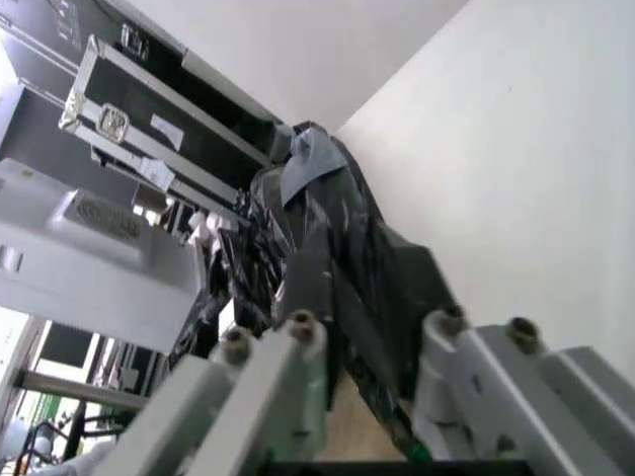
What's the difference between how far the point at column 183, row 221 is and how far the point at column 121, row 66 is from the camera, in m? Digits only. 1.117
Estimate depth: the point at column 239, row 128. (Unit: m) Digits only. 1.268
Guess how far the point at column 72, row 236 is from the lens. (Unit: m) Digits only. 1.340
